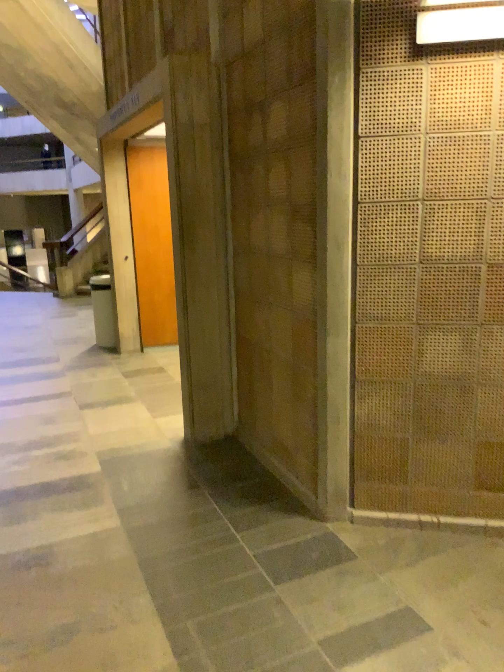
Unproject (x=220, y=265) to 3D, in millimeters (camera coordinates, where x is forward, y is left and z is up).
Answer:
(3434, 186, 389)

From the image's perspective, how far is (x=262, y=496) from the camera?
291 centimetres

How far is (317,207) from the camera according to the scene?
2.37 metres

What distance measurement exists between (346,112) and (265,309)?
1.16 metres

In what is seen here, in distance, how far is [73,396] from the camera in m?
4.52

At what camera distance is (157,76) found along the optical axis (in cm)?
338

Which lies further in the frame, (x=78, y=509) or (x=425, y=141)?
(x=78, y=509)

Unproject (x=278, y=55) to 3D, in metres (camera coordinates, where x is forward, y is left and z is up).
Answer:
(2.56, -0.13, 1.25)

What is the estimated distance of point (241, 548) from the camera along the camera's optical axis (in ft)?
8.09

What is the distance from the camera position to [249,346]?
3262 mm

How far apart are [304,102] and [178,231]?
1123 millimetres

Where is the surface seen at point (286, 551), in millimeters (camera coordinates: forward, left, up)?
(2432, -153, -967)

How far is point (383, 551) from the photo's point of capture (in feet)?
7.87

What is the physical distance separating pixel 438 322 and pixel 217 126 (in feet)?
5.83

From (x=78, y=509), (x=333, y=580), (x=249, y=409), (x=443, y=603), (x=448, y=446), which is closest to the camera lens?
(x=443, y=603)

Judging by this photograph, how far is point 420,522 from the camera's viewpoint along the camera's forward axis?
8.28 feet

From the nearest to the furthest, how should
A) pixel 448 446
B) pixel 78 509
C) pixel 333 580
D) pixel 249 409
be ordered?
1. pixel 333 580
2. pixel 448 446
3. pixel 78 509
4. pixel 249 409

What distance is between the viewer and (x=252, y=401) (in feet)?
10.9

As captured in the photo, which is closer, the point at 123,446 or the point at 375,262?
the point at 375,262

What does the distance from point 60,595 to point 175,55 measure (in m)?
2.78

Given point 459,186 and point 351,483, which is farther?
point 351,483

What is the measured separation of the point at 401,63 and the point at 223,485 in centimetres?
219

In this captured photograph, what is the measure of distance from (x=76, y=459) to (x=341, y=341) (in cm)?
192
